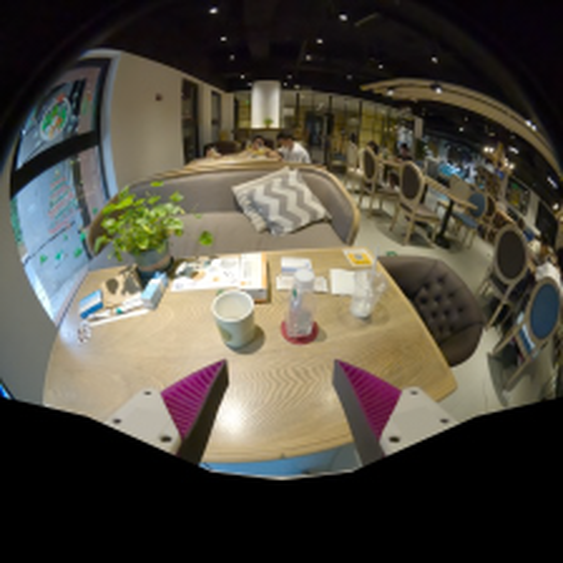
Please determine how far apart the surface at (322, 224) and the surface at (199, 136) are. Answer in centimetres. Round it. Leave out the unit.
403
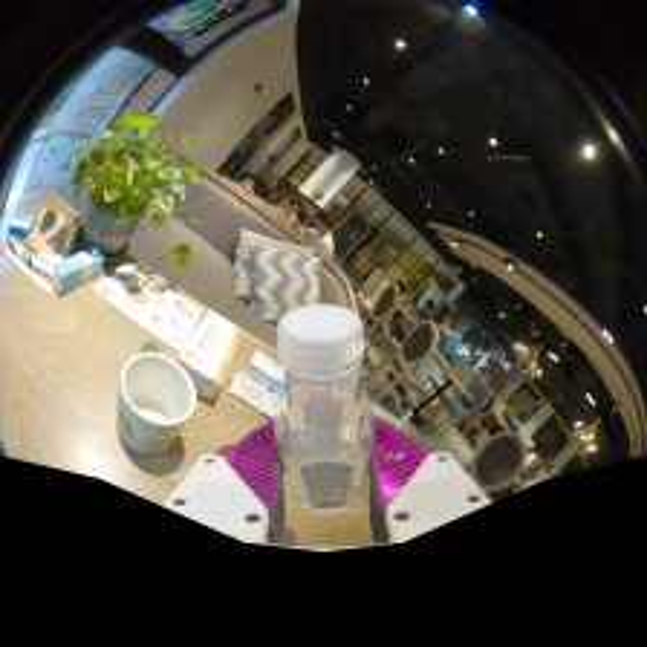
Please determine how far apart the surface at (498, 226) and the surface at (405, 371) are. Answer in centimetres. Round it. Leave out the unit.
283
